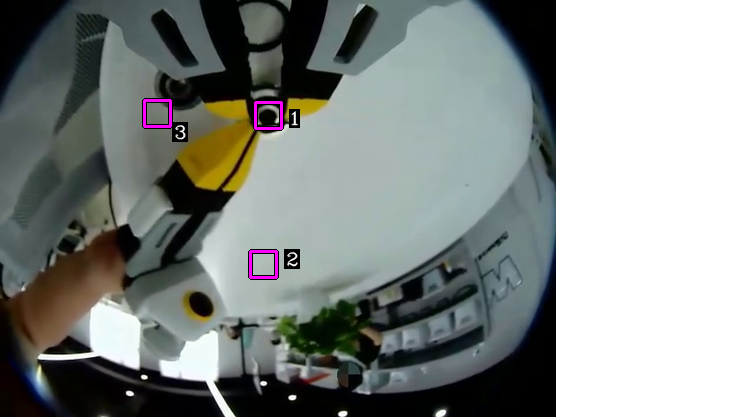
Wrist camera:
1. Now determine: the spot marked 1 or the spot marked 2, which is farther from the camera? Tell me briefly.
The spot marked 2, I'd say.
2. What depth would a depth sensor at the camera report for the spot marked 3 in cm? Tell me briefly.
12.3 centimeters.
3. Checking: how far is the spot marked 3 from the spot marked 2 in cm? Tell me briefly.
34.4 centimeters or so.
